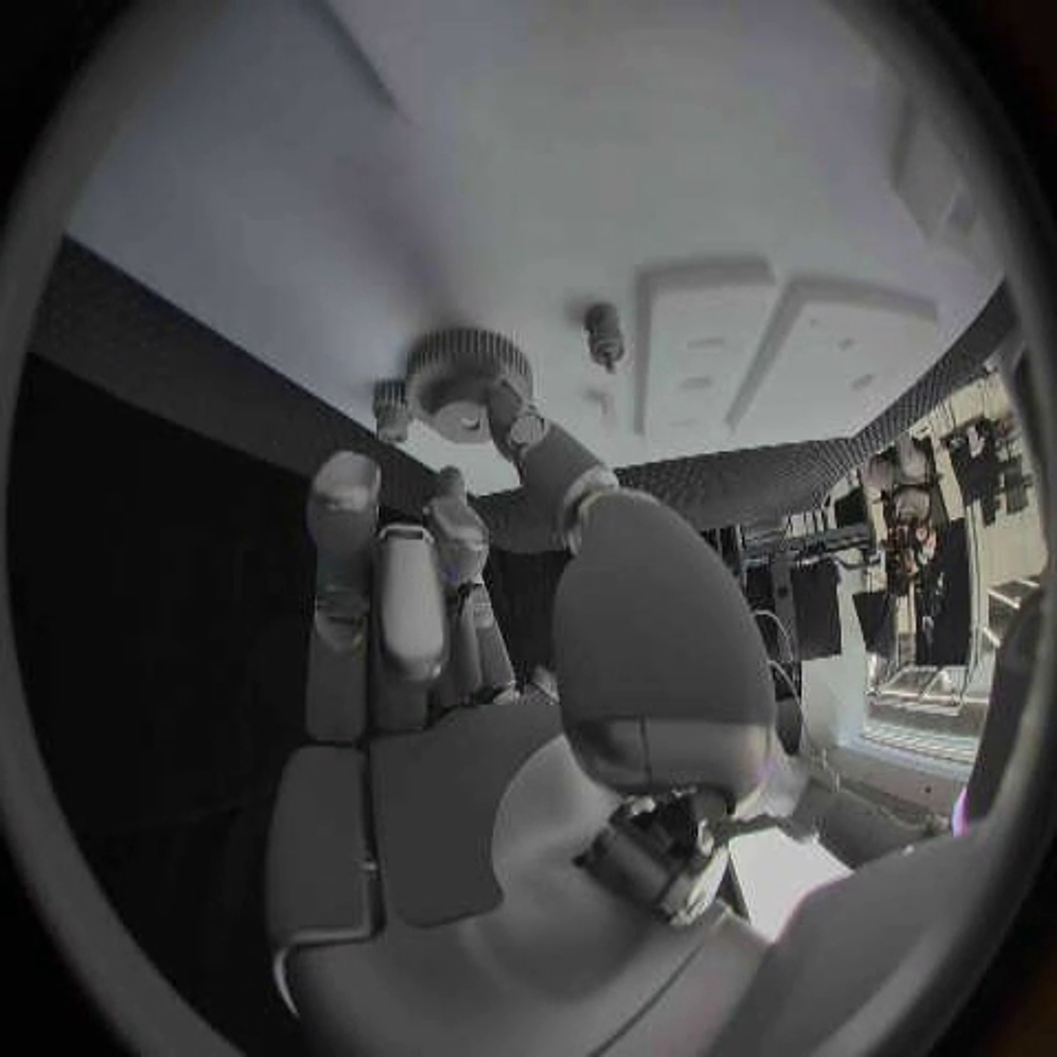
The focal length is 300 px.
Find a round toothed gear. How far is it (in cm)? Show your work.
Pixel: (450, 373)
Edges: (469, 329), (469, 441)
Apparent span = 441 - 329 = 112 px
True span ≈ 4.6 cm
Distance from the camera = focal length × true span / apparent span = 300 × 4.6 / 112 = 12.3 cm
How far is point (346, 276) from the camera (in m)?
0.079
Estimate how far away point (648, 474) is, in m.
0.274
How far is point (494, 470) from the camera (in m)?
0.245
